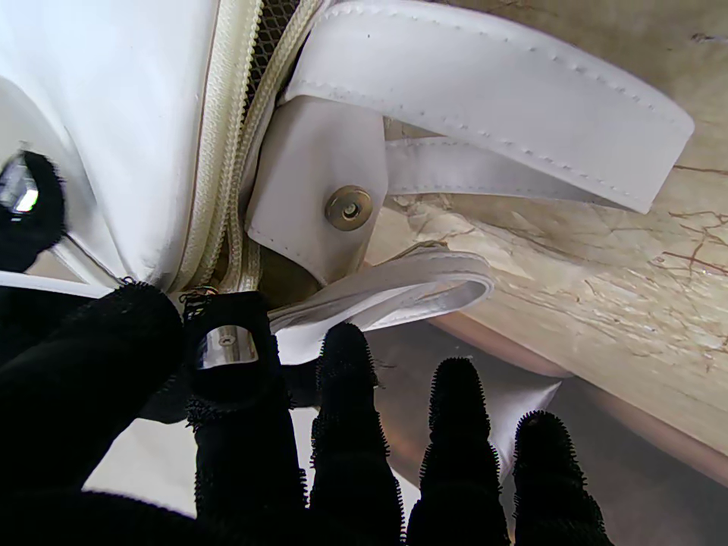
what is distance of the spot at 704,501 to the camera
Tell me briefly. About 40.7 cm.
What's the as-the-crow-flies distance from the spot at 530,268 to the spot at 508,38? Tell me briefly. I'd say 20.4 cm.
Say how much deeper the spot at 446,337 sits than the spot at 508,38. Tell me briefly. That's about 47.3 cm.
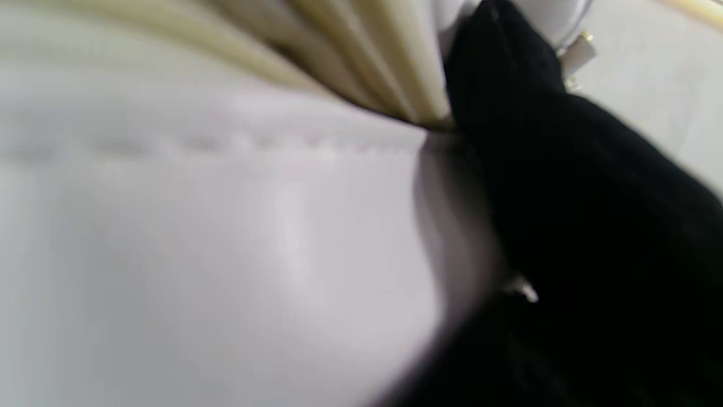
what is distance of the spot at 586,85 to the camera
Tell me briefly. About 55.3 cm.
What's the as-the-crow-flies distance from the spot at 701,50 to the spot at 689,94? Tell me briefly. I'd say 16.6 cm.
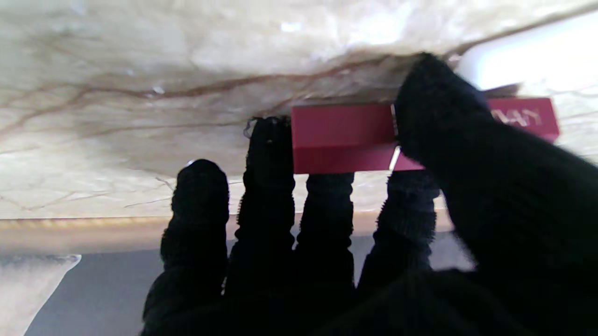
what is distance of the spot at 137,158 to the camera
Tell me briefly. About 12.6 cm.
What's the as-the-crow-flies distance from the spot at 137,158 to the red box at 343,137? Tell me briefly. I'd say 10.3 cm.
